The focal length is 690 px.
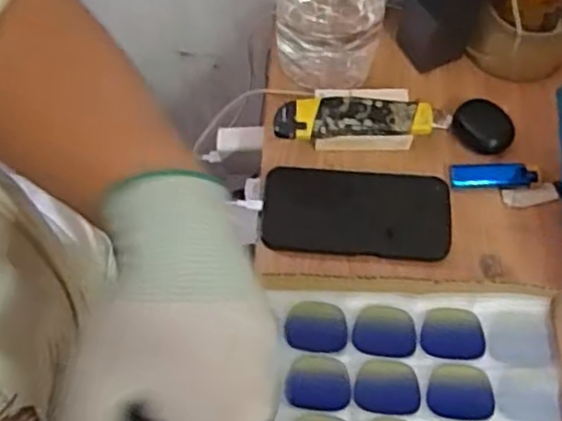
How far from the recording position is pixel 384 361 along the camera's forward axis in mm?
544

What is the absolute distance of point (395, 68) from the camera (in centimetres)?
72.5

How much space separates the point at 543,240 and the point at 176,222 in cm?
42.9

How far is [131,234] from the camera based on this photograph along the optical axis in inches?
11.84

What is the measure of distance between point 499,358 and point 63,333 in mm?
332

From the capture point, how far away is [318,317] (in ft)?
1.830

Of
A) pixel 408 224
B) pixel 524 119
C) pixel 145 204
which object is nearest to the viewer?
pixel 145 204

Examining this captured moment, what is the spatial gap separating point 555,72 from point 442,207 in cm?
19.5

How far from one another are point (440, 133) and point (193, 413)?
45.8 centimetres

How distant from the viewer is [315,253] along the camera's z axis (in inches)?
24.15

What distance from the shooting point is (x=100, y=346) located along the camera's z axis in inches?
10.99

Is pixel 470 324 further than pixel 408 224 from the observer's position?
No

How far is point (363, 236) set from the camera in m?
0.619

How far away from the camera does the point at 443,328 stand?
0.558 meters

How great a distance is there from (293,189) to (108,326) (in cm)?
38.0

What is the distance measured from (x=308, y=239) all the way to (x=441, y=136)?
0.165m

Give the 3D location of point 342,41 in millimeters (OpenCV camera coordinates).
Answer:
(59, -161, 677)

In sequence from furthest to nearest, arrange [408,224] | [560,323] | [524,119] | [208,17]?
[208,17]
[524,119]
[408,224]
[560,323]

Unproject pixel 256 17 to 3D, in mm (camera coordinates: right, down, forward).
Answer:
(-28, -218, 793)

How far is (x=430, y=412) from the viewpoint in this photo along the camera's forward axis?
0.525 meters

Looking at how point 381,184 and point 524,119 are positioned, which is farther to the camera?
point 524,119

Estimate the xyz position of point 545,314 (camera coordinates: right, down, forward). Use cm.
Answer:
(21.1, 8.3, 56.0)
